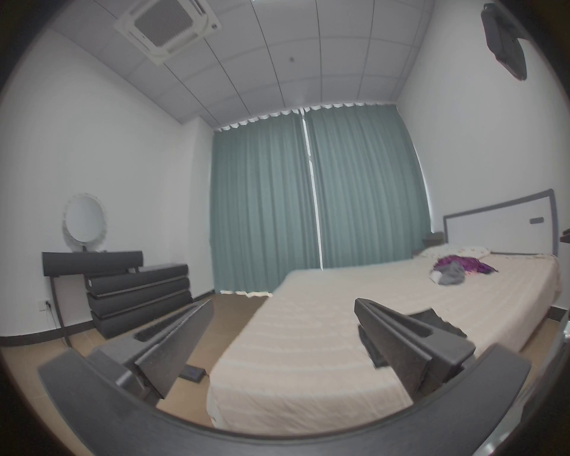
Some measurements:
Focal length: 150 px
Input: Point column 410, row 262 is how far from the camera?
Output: 132.2 centimetres
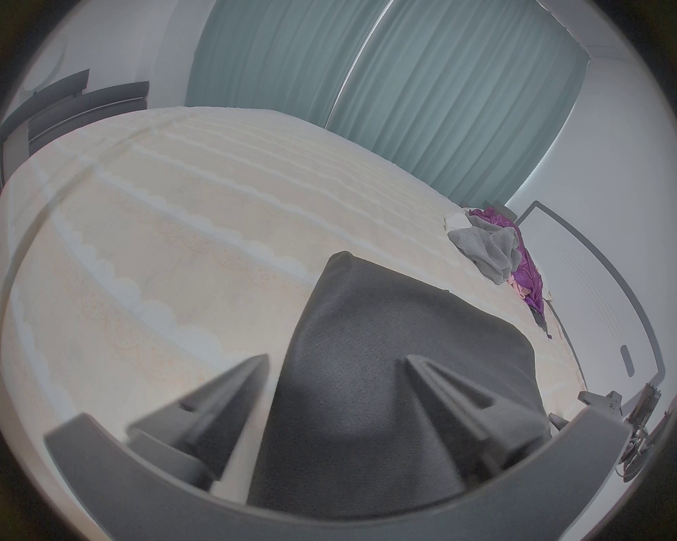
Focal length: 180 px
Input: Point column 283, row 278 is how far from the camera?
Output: 12.5 centimetres
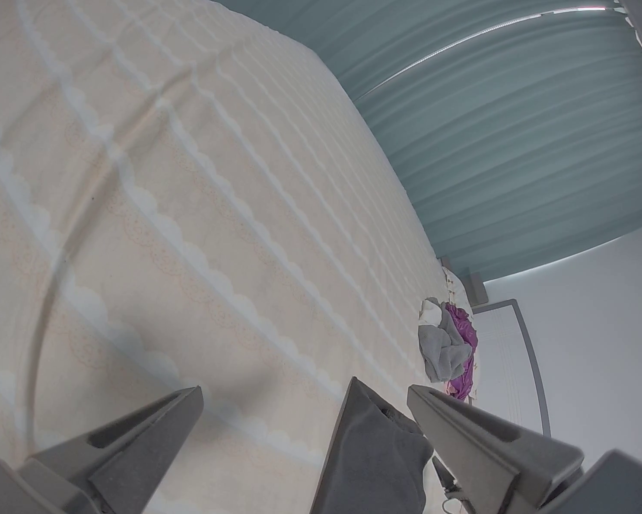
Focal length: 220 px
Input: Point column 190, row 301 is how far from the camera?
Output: 14.1 centimetres
